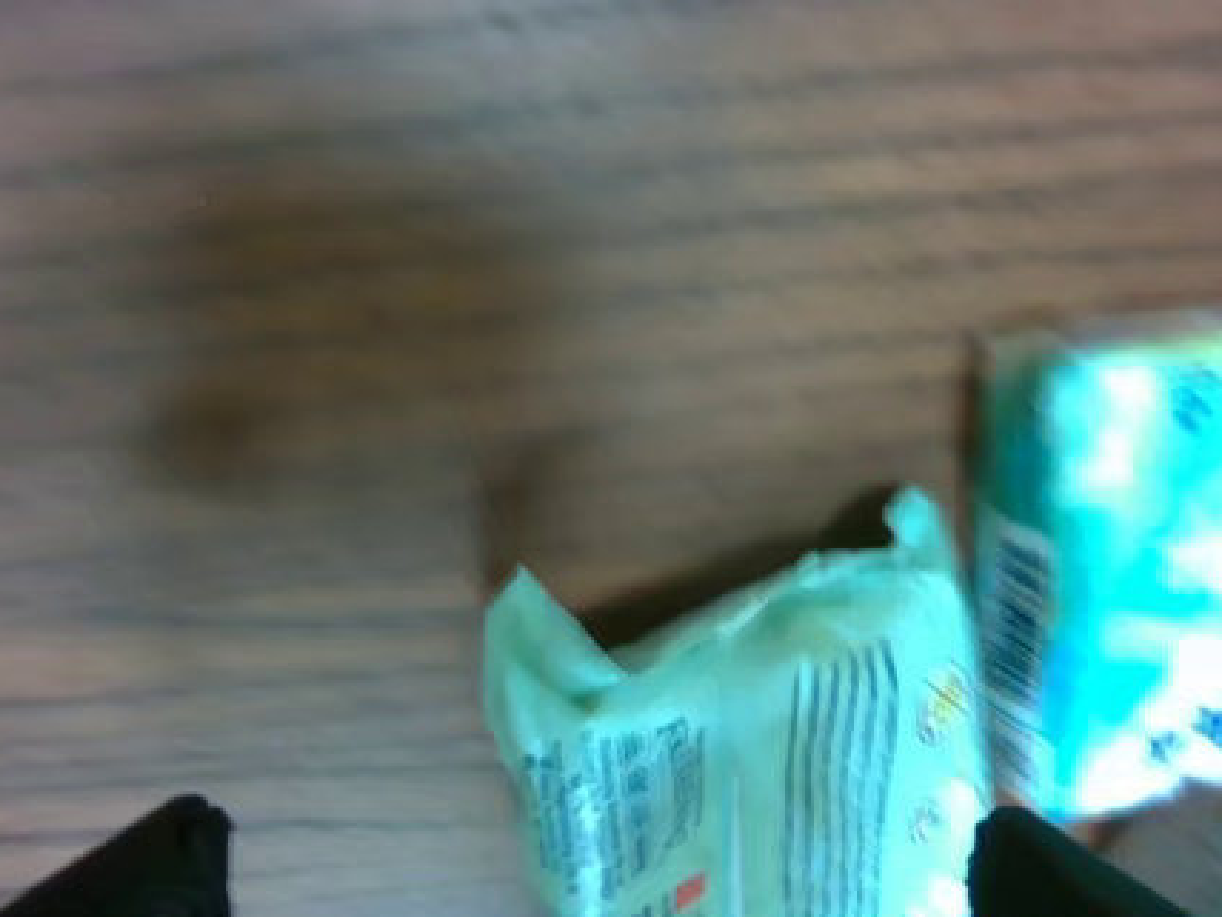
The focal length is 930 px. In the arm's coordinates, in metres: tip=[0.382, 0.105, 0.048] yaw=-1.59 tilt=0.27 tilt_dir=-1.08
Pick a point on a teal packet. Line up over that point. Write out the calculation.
Teal packet: at (1180, 458)
Where the gripper would land: (543, 636)
Gap right in the picture: about 0.086 m
Gap up in the picture: about 0.031 m
Picture right, in the arm's axes = (cos(yaw), sin(yaw)) = (cos(-1.59), sin(-1.59)) = (-0.019, -1.000)
Picture up, in the arm's axes = (-sin(yaw), cos(yaw)) = (1.000, -0.019)
Move = gap right * picture right + gap up * picture up = 0.086 * (-0.019, -1.000) + 0.031 * (1.000, -0.019) = (0.029, -0.087) m
Target = tip + move = (0.382, 0.105) + (0.029, -0.087) = (0.411, 0.018) m
Length of the move = sqrt(0.029^2 + (-0.087)^2) = 0.092 m
Lined up to begin with (within 0.02 m)? 0.092 >= 0.02, so no
